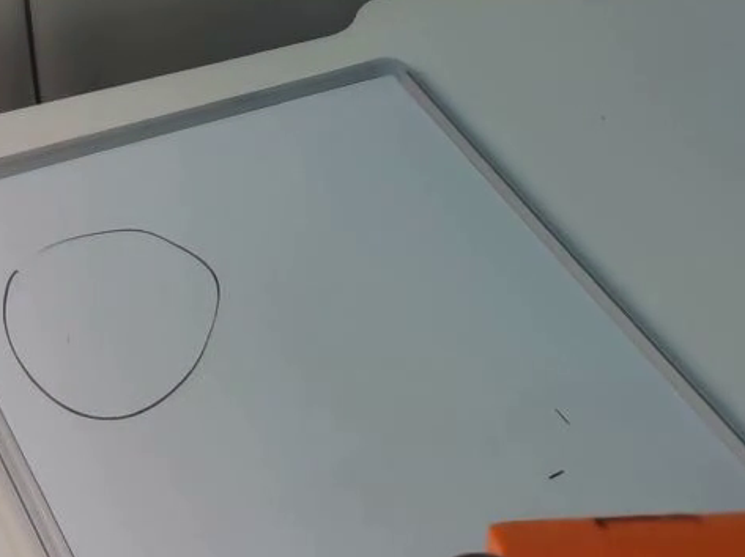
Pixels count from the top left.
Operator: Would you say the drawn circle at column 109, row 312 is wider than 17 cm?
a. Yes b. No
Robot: b. No
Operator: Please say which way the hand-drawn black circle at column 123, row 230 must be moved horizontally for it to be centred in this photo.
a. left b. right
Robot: b. right
